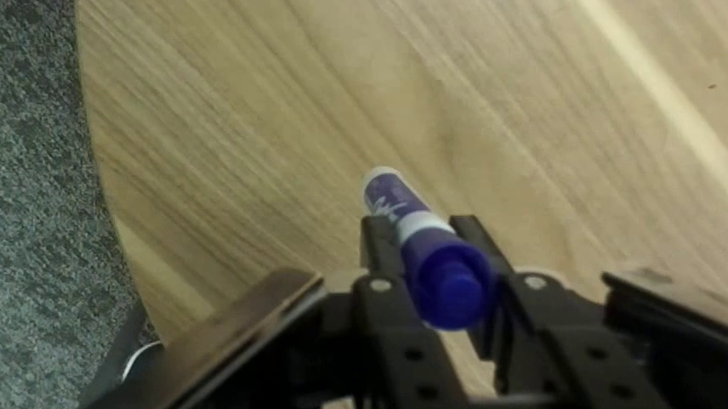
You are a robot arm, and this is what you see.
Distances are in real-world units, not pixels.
<question>Kindly provide the distance between the spot at [30, 287] and the spot at [222, 354].</question>
<answer>114.9cm</answer>
<question>Which is the far one, the spot at [406, 246] or the spot at [93, 52]?</question>
<answer>the spot at [93, 52]</answer>
<question>Determine the additional camera distance of the spot at [309, 129] over the spot at [222, 354].</question>
<answer>22.4cm</answer>
<question>the depth at the spot at [360, 178]?</question>
<answer>33.8cm</answer>
<question>Which is closer: the spot at [314, 365], the spot at [30, 287]?</question>
<answer>the spot at [314, 365]</answer>
<question>What's the straight distance from the spot at [309, 129] over to the spot at [93, 52]?</question>
<answer>11.7cm</answer>
